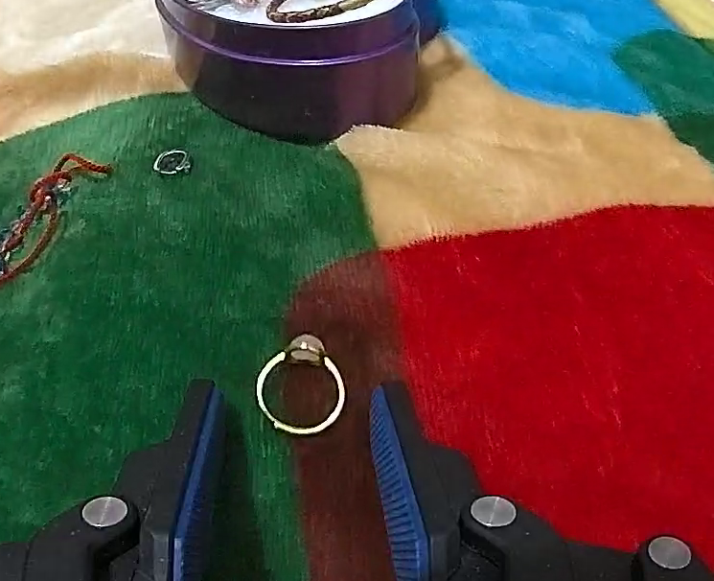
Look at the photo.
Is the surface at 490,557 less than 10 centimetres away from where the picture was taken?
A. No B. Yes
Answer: B.
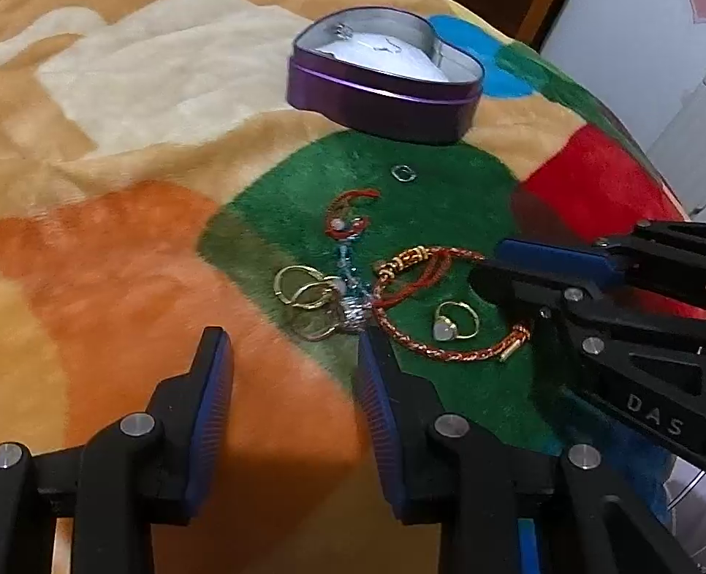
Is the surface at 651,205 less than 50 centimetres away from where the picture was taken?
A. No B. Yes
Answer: B.
